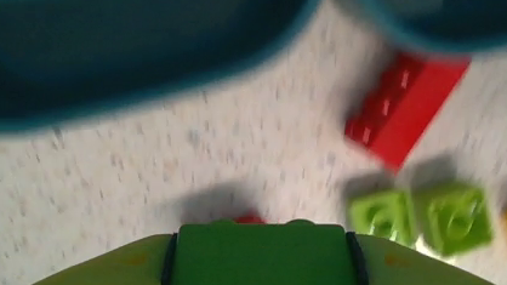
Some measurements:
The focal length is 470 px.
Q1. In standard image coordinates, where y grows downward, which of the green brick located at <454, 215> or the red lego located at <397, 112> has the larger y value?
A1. The green brick

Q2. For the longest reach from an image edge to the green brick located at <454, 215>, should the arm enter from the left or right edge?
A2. Left

